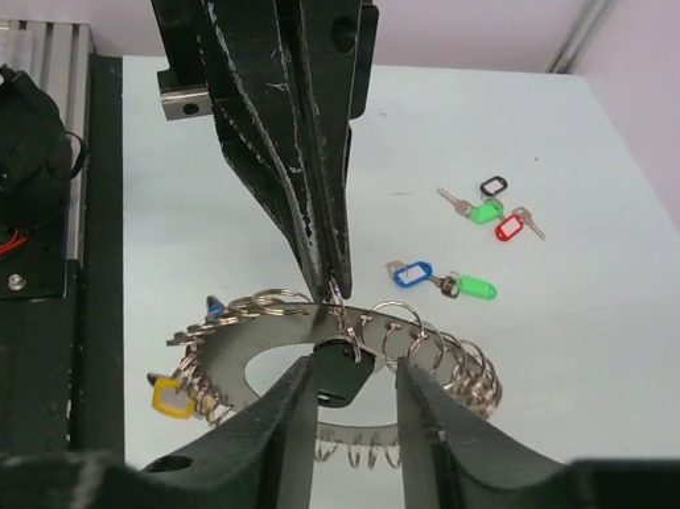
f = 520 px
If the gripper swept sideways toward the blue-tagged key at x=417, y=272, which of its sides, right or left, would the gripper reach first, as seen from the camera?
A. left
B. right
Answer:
A
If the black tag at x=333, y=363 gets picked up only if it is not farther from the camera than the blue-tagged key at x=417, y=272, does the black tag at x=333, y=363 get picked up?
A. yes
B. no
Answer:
A
